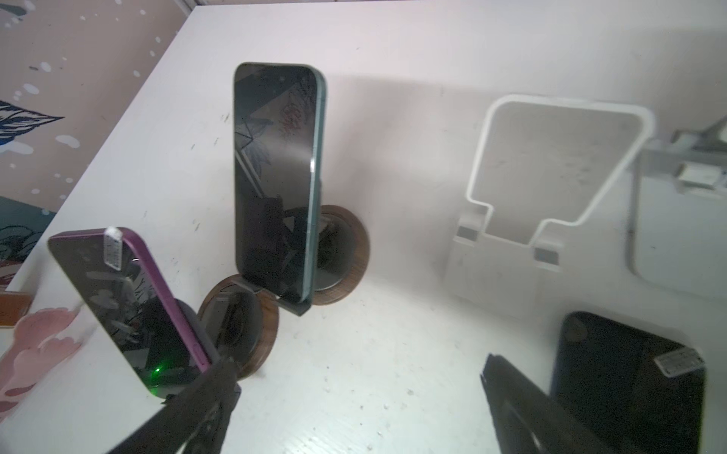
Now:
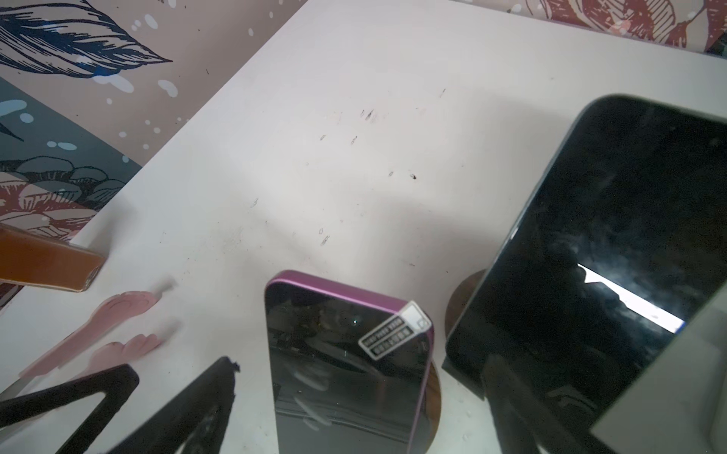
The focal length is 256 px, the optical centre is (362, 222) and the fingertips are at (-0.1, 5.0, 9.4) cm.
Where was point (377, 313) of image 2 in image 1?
[99, 238]
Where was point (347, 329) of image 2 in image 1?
[96, 256]
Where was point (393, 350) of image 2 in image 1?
[121, 259]
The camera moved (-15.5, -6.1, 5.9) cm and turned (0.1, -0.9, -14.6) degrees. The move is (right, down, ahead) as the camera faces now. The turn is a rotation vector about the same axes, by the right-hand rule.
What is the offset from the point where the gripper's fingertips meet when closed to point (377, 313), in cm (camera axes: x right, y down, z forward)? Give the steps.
Same point in image 1: (99, 238)
Lens distortion: small
With the camera's turn undone = (99, 238) rotated by (-0.1, 0.9, 14.6) degrees = (111, 173)
Shift in x = 111 − 377 = -266 px
Pixels from centre = 111 − 362 = -251 px
Depth = (focal length × move right − pixels from centre × move ahead) / shift = (256 × (-15.5) − (-251) × 5.9) / (-266) = (-3968 − (-1480.9)) / (-266) = -2487.1 / (-266) = 9.3 cm
Right of the camera ≈ 0.6 cm
Down from the camera ≈ 3.1 cm
Offset = (right, down, depth) − fingertips = (0.6, 3.1, 9.3) − (-0.1, 5.0, 9.4) = (0.7, -1.9, -0.1) cm
Would the fingertips close on that exact spot? maybe
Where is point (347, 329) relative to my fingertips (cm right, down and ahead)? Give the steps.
Same point in image 1: (96, 256)
Lens distortion: small
With the camera's turn undone = (96, 256) rotated by (-0.1, 0.9, 14.6) degrees = (104, 189)
Shift in x = 104 − 347 = -243 px
Pixels from centre = 104 − 362 = -258 px
Depth = (focal length × move right − pixels from centre × move ahead) / shift = (256 × (-15.5) − (-258) × 5.9) / (-243) = (-3968 − (-1522.2)) / (-243) = -2445.8 / (-243) = 10.1 cm
Right of the camera ≈ -0.6 cm
Down from the camera ≈ 4.0 cm
Offset = (right, down, depth) − fingertips = (-0.6, 4.0, 10.1) − (-0.1, 5.0, 9.4) = (-0.5, -1.0, 0.7) cm
Would the fingertips close on that exact spot? maybe
